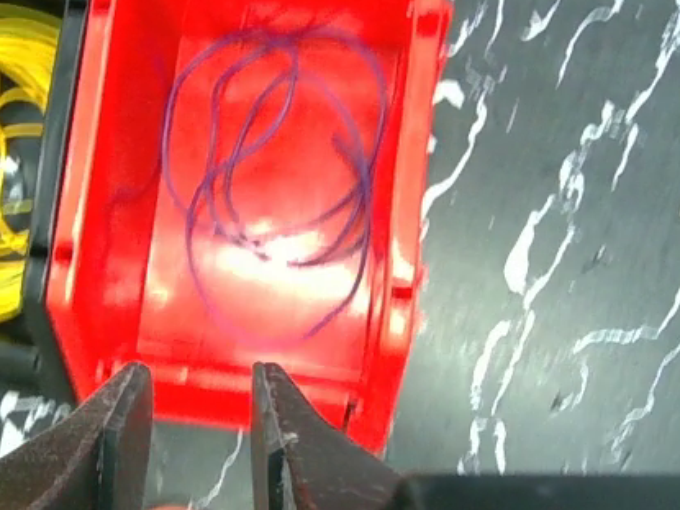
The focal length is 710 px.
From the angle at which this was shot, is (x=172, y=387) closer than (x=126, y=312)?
Yes

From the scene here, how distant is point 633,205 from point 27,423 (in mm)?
275

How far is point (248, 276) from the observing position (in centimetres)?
30.5

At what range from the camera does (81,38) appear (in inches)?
9.55

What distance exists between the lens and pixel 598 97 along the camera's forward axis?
1.040 feet

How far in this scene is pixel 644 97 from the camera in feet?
1.039

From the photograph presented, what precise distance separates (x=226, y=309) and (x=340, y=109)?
0.099 metres

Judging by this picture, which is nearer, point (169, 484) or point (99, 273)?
point (99, 273)

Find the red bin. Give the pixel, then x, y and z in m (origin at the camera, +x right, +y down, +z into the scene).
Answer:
(102,140), at (-0.083, -0.040, 0.241)

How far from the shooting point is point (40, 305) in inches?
9.09

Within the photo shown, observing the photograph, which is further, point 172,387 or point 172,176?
point 172,176

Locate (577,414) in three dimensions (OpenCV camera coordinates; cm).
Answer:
(9.3, 6.4, 29.8)

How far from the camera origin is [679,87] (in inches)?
12.47

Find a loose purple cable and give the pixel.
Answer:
(276, 158)

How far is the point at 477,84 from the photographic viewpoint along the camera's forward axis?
0.319 metres

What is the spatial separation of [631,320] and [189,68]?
0.214 meters

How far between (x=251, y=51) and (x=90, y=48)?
9.3 cm

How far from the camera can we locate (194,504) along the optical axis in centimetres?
29.4

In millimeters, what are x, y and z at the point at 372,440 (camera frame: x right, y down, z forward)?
(11, 68, 261)
